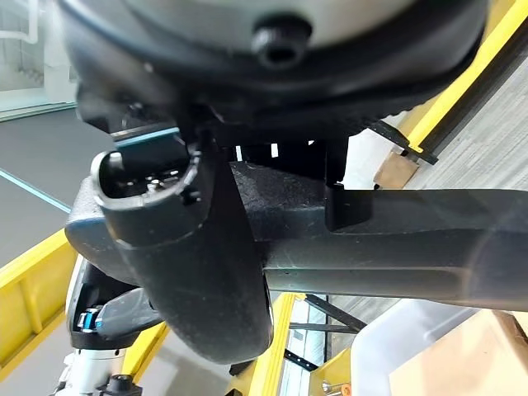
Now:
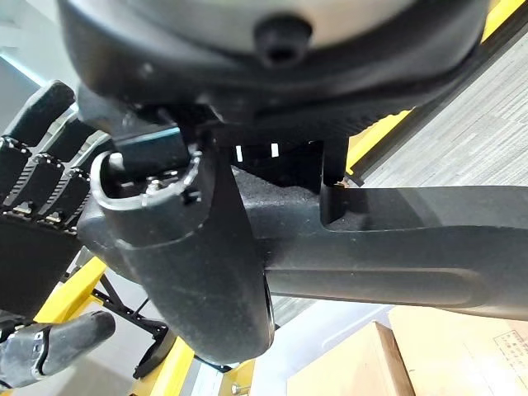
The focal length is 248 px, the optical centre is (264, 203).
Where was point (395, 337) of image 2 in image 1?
[519, 323]
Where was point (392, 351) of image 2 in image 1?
[516, 337]
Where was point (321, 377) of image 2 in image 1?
[430, 370]
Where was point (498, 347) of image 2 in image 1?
out of view
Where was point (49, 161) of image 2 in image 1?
hidden
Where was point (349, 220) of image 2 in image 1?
moved
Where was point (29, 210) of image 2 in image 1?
hidden
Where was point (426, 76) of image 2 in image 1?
on the gripper
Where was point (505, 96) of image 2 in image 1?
out of view
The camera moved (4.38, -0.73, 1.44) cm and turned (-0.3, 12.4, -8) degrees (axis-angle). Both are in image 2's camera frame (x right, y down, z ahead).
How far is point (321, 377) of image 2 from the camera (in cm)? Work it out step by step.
Match in image 1: (430, 370)
Lens distortion: small
Corrected for the turn = (430, 370) rotated by (0.3, -12.4, 8) degrees = (340, 368)
Parallax in x = 340 - 321 = 19 px
Pixels from centre = 340 - 264 = 76 px
Depth = (focal length * move right - pixels from centre * move ahead) / parallax = (248 * 4.38 - 76 * 1.44) / 19 = (1086.24 - 109.44) / 19 = 976.8 / 19 = 51.4 cm
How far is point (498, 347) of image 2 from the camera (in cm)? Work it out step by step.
Match in image 1: out of view, so can't triangulate
Estimated depth ≈ 33.1 cm
